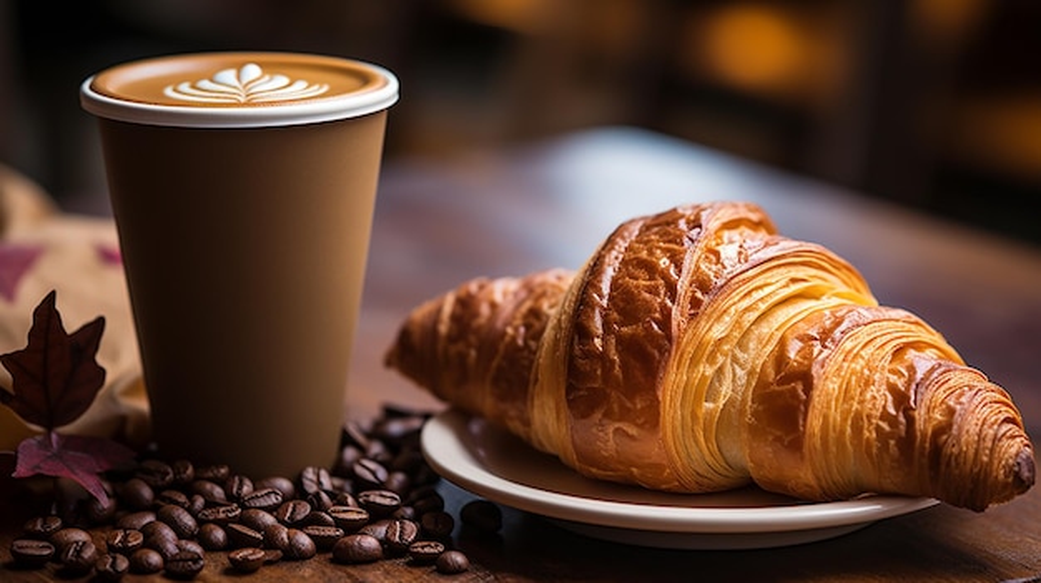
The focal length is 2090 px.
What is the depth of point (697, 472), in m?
0.571
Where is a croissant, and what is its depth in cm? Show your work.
Pixel: (720, 367)
Endpoints: (411, 313), (1020, 422)
Size in the image = √((1020 − 411)² + (422 − 313)²) = 619 px
Actual size ≈ 16.8 cm
Distance = focal length × actual size / size in the image = 2090 × 16.8 / 619 = 56.7 cm
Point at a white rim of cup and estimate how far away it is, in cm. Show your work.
Pixel: (246, 113)
Endpoints: (87, 110), (396, 100)
Size in the image = √((396 − 87)² + (110 − 100)²) = 309 px
Actual size ≈ 8.3 cm
Distance = focal length × actual size / size in the image = 2090 × 8.3 / 309 = 56.1 cm
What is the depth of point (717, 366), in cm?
56.8
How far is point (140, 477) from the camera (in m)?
0.597
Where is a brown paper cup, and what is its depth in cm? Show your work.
Pixel: (245, 243)
Endpoints: (238, 53), (255, 475)
Size in the image = √((255 − 238)² + (475 − 53)²) = 422 px
Actual size ≈ 11.9 cm
Distance = focal length × actual size / size in the image = 2090 × 11.9 / 422 = 58.9 cm
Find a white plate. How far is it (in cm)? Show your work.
Pixel: (632, 505)
Endpoints: (428, 460), (927, 505)
Size in the image = √((927 − 428)² + (505 − 460)²) = 501 px
Actual size ≈ 13.5 cm
Distance = focal length × actual size / size in the image = 2090 × 13.5 / 501 = 56.3 cm
